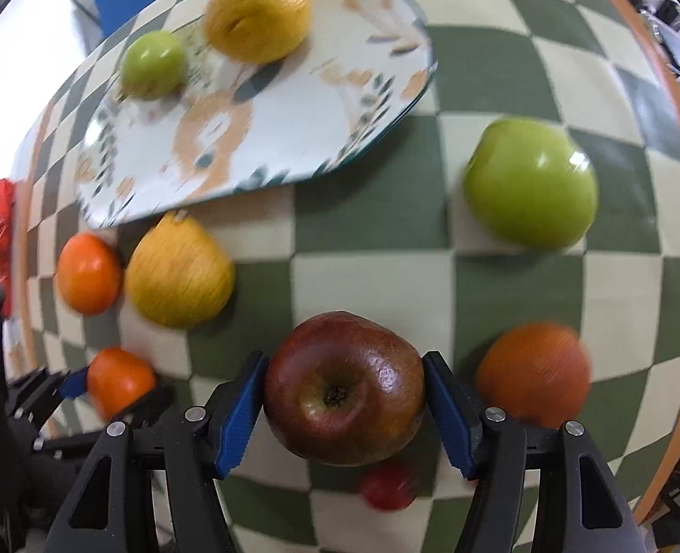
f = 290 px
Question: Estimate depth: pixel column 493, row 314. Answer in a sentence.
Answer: The range from the camera to pixel column 493, row 314 is 13 cm.

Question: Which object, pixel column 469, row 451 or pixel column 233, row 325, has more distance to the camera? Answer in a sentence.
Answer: As for pixel column 469, row 451 and pixel column 233, row 325, the farther away is pixel column 233, row 325.

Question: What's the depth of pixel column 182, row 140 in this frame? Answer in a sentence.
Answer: Pixel column 182, row 140 is at a depth of 15 cm.

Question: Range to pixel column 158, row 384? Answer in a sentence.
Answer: Looking through the camera, pixel column 158, row 384 is about 17 cm away.

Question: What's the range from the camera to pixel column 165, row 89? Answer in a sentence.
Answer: The depth of pixel column 165, row 89 is 14 cm.

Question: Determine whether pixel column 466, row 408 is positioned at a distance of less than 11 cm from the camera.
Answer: Yep.

